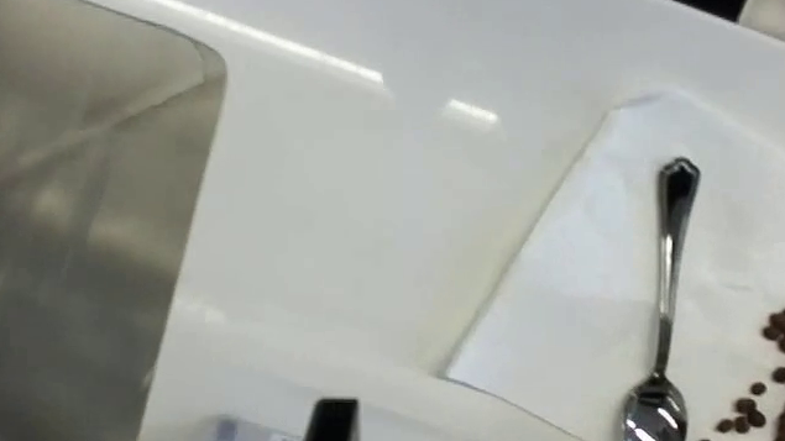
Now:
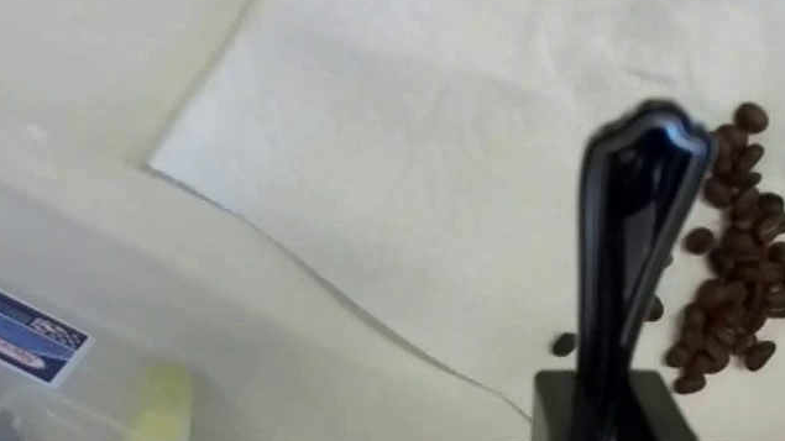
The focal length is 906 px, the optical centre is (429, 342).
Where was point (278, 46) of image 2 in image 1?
[519, 304]
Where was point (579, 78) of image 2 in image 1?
[695, 294]
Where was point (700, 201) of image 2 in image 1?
[778, 353]
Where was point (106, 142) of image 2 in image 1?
[423, 368]
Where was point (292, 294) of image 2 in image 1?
[534, 438]
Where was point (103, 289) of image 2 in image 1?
out of view
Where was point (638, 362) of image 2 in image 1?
out of view
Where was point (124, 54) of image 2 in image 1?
[433, 320]
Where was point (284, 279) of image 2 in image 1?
[529, 430]
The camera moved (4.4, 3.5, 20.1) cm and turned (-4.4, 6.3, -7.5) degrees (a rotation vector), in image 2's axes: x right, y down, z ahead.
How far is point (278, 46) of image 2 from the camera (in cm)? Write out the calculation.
Same point in image 1: (519, 304)
Lens distortion: small
Corrected for the turn = (519, 304) rotated by (4.4, -6.3, 7.5) degrees = (428, 240)
Shift in y = 240 - 46 = 194 px
Pixels from centre = 240 - 342 = -102 px
Depth = (focal length * move down - pixels from centre * move ahead) / shift = (906 * 3.5 - (-102) * 20.1) / 194 = (3171 - (-2050.2)) / 194 = 5221.2 / 194 = 26.9 cm
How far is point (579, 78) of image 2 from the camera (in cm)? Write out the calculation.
Same point in image 1: (695, 294)
Lens distortion: small
Corrected for the turn = (695, 294) rotated by (4.4, -6.3, 7.5) degrees = (600, 254)
Shift in y = 254 - 78 = 176 px
Pixels from centre = 254 - 342 = -88 px
Depth = (focal length * move down - pixels from centre * move ahead) / shift = (906 * 3.5 - (-88) * 20.1) / 176 = (3171 - (-1768.8)) / 176 = 4939.8 / 176 = 28.1 cm
